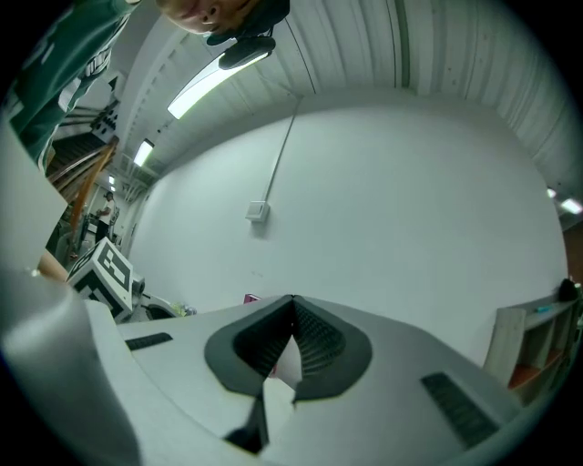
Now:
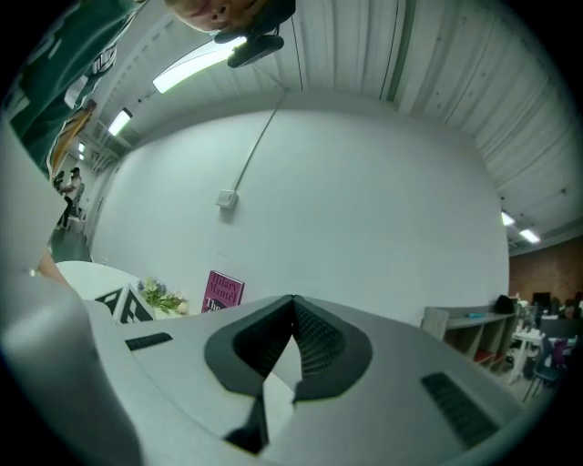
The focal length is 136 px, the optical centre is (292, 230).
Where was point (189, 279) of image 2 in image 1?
[222, 303]
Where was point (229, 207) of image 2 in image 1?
[260, 220]
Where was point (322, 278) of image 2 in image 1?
[382, 294]
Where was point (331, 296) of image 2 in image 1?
[395, 314]
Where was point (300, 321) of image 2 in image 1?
on the gripper
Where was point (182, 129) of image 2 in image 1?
[204, 152]
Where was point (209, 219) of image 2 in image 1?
[239, 235]
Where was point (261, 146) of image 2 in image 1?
[287, 153]
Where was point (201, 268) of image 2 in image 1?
[234, 289]
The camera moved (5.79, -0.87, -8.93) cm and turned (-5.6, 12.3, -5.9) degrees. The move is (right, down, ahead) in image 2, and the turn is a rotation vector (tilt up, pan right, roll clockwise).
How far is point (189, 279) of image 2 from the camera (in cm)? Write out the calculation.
In image 1: (222, 303)
Lens distortion: too large to triangulate
Estimated depth ~ 57.0 cm
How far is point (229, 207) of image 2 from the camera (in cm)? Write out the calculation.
In image 1: (260, 220)
Lens distortion: small
With the camera's turn undone = (260, 220) rotated by (5.6, -12.3, 5.9) degrees = (228, 200)
Shift in y = 200 - 207 = -7 px, too small to triangulate
Estimated depth ~ 62.1 cm
